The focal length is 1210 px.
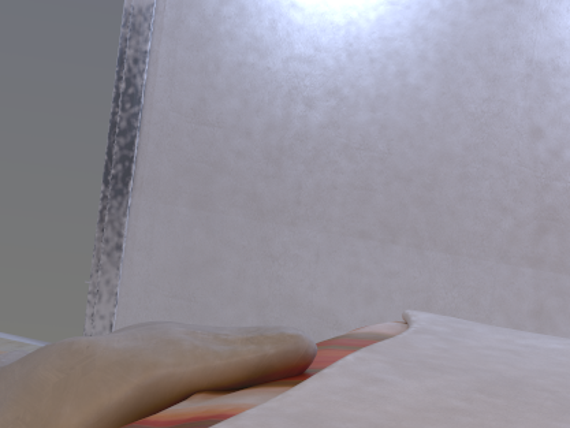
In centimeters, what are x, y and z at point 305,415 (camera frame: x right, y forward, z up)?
(2, 113, -19)

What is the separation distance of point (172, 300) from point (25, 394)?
2.14 meters

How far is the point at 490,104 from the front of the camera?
3187mm

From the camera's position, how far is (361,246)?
3.32m

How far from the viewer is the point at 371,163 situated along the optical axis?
3.30 metres

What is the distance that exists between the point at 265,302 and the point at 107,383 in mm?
2079

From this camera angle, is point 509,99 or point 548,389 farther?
point 509,99

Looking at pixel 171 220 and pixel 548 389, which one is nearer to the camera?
pixel 548 389

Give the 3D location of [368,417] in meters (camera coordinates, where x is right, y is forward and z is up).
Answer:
(0.08, 1.14, -0.19)

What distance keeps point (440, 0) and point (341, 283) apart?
31.8 inches

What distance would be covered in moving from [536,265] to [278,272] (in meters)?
0.72

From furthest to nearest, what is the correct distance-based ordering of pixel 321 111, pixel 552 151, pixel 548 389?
pixel 321 111
pixel 552 151
pixel 548 389

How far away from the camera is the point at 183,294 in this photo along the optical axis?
3.49 m

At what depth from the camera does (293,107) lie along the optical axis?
3370 mm

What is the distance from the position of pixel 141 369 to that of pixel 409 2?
6.90 ft

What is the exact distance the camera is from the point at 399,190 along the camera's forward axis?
3276 millimetres

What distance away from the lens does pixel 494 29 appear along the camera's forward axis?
3.18 metres

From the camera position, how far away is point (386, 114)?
3283 millimetres

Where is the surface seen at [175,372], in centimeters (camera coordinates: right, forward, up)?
(-12, 135, -18)

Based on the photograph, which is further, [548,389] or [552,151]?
[552,151]

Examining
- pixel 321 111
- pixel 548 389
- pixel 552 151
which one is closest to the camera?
pixel 548 389

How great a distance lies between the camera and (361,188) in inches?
130

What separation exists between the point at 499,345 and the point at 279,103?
6.02 ft
